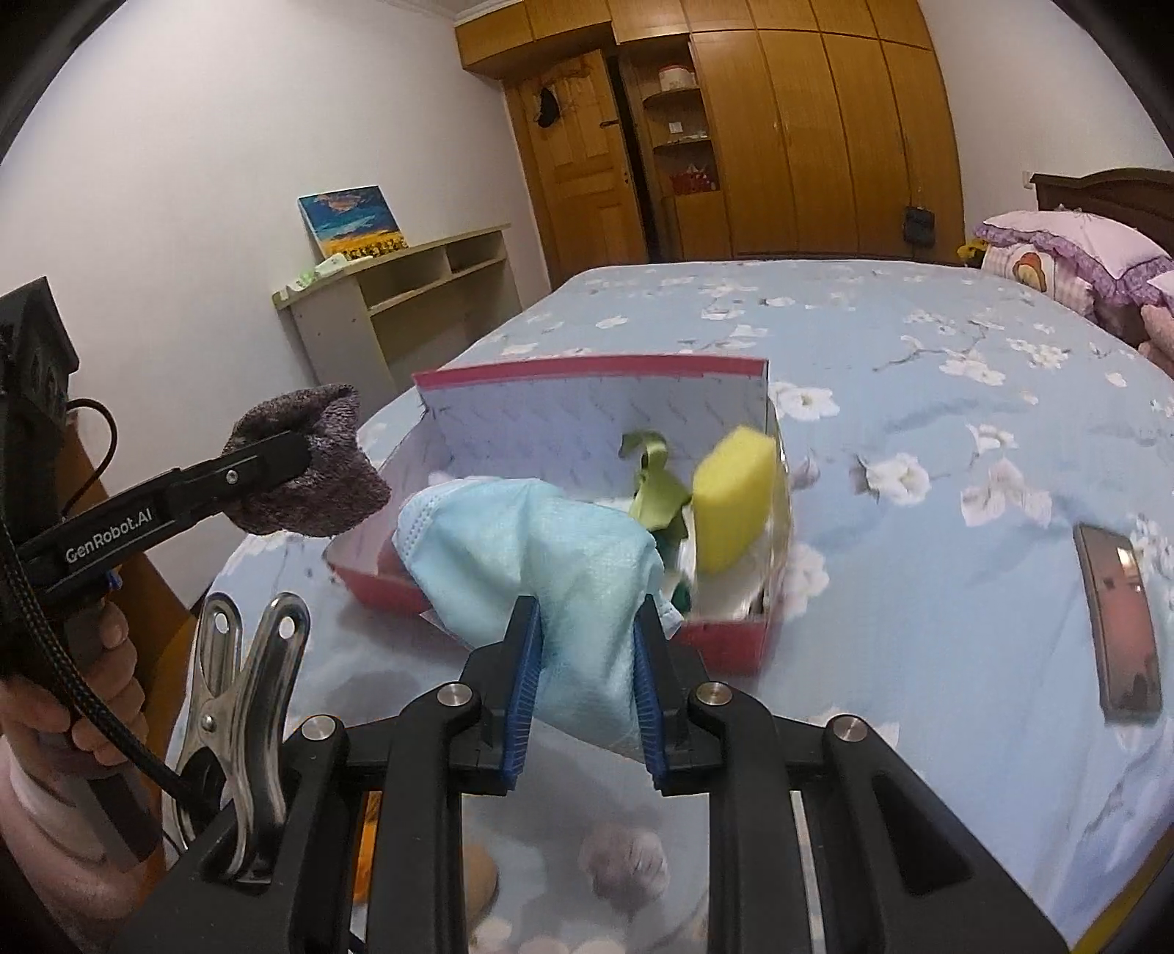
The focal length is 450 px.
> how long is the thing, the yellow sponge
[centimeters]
around 8.1 cm
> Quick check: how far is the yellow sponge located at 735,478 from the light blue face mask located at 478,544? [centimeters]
around 13.4 cm
